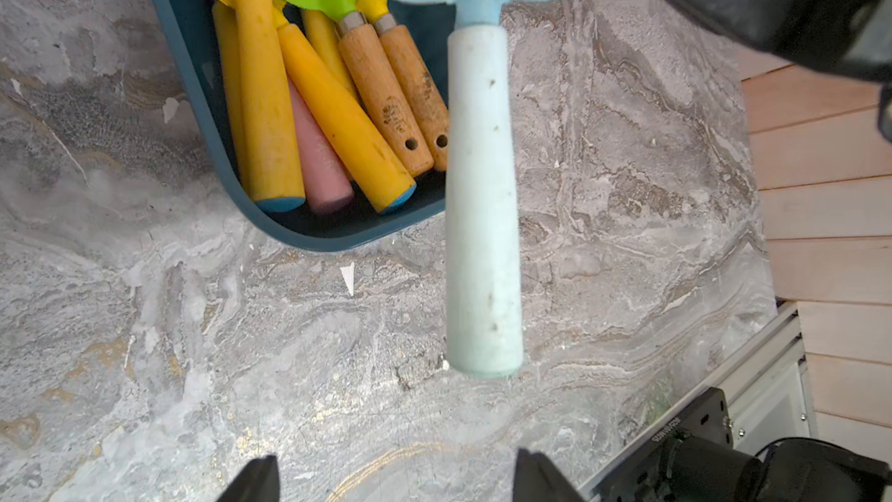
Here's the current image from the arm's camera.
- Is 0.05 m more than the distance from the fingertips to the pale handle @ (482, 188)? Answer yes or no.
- no
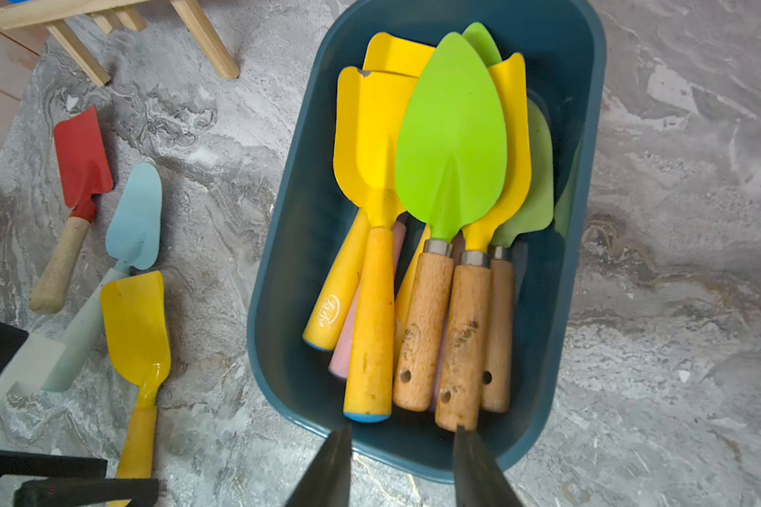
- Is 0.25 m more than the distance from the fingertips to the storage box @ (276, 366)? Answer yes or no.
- yes
